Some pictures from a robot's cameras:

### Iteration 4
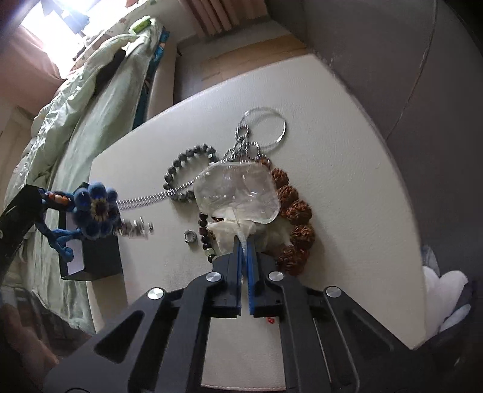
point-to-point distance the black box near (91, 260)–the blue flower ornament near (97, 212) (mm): 109
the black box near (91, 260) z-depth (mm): 148

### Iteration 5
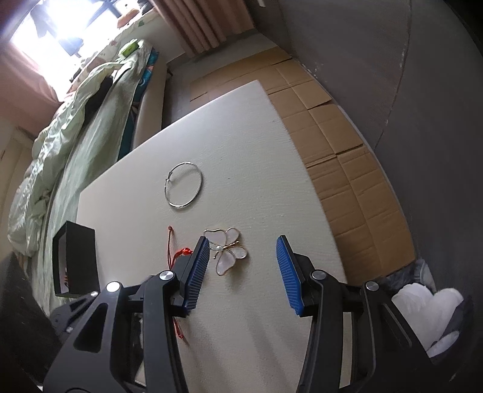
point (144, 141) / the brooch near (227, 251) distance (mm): 696
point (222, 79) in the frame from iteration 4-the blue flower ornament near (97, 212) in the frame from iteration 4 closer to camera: blue flower ornament near (97, 212) in the frame from iteration 4
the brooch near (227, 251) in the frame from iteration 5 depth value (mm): 152
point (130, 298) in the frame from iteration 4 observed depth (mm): 171
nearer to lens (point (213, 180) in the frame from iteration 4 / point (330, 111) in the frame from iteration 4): point (213, 180) in the frame from iteration 4
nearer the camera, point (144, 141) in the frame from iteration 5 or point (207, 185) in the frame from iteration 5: point (207, 185) in the frame from iteration 5
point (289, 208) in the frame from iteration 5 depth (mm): 145
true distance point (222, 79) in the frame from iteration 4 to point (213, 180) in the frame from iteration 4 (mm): 993
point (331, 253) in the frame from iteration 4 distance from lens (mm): 128
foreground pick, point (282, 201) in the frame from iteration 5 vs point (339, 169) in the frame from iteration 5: point (282, 201) in the frame from iteration 5
